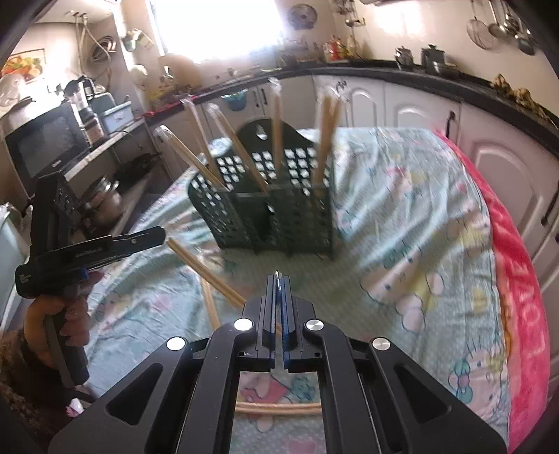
[request] Let me know the depth of pixel <213, 180>. I need it in centimetres.
[reply] 27.7 centimeters
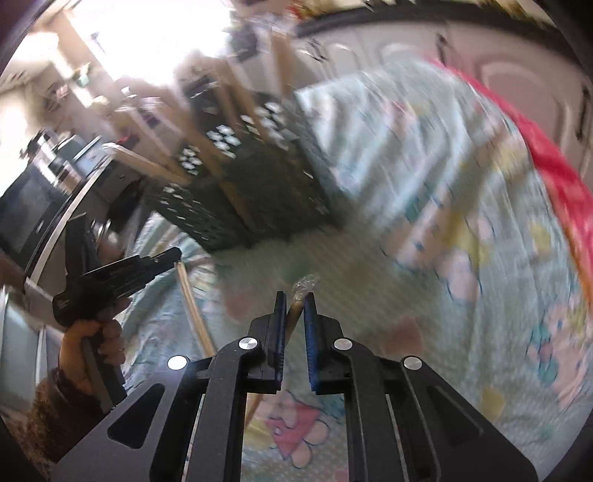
[request] Let me know the depth of pixel <285, 401>. I need it in centimetres.
[reply] 14.5 centimeters
